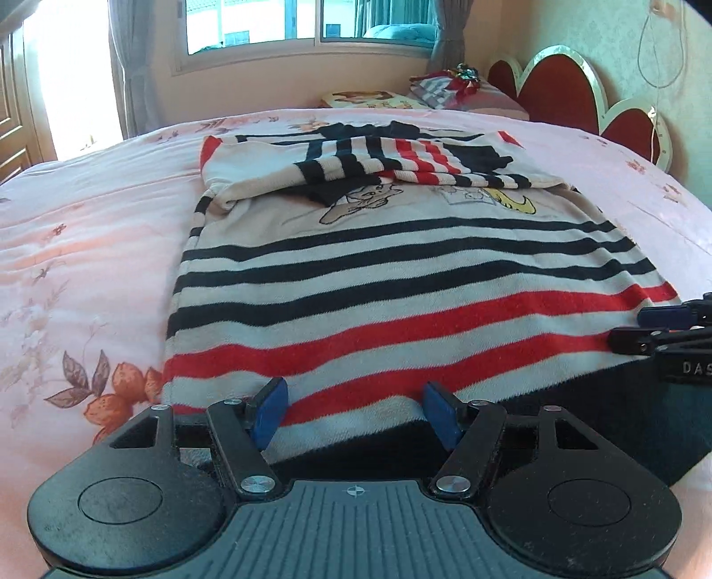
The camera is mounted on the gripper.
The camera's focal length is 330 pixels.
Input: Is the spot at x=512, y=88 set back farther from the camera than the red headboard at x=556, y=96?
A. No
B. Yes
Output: B. Yes
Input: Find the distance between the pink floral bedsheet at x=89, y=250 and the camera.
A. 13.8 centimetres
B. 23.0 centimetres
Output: B. 23.0 centimetres
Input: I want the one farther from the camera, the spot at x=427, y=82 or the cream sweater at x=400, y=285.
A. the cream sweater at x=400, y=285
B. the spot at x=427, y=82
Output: B. the spot at x=427, y=82
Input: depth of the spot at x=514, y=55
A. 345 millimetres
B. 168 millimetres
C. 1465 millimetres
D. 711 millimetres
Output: C. 1465 millimetres
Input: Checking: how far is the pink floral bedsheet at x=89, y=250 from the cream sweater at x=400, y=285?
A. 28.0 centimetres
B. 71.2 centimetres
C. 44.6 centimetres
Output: A. 28.0 centimetres
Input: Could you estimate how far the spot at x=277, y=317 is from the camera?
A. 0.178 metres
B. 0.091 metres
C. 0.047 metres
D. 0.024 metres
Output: A. 0.178 metres
